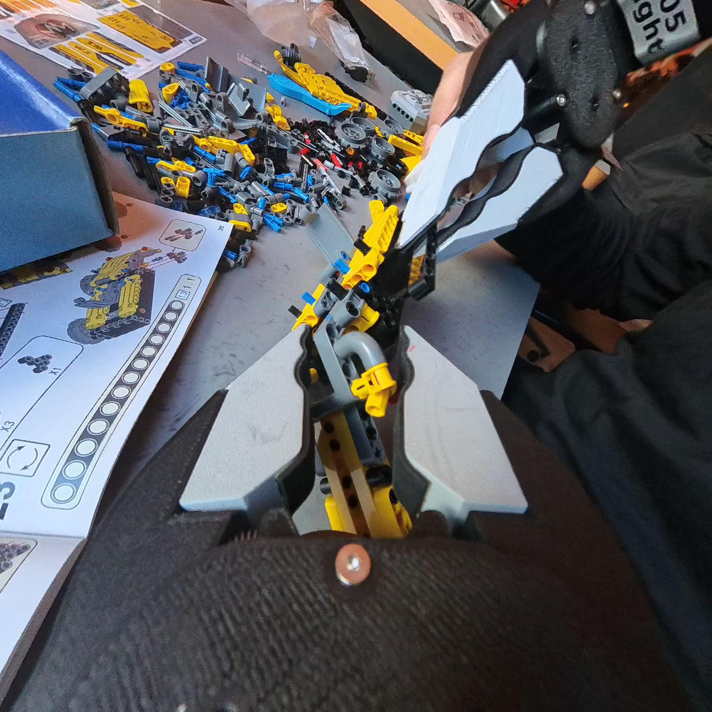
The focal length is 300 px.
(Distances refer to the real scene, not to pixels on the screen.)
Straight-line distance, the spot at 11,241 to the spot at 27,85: 6 cm.
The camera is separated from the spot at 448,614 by 4 cm.
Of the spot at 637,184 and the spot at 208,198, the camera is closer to the spot at 208,198.
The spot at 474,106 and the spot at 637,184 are 106 cm apart.
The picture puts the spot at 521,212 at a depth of 16 cm.
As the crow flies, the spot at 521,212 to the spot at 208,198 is 21 cm.
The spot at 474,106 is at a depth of 14 cm.
